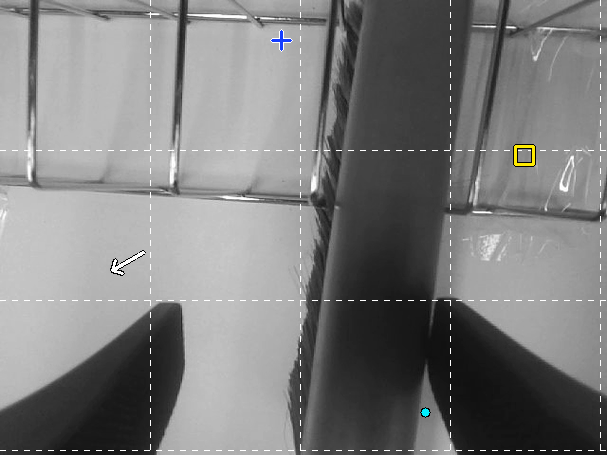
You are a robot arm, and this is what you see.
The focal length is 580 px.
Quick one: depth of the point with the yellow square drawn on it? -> About 8.5 in from the camera.
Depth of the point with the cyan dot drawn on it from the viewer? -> 9.2 in from the camera.
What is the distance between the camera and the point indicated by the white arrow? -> The camera is 9.0 in from the point indicated by the white arrow.
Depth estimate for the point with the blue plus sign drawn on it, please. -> Looks like 8.3 in.
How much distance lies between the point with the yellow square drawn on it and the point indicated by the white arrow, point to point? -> That's roughly 6.4 in.
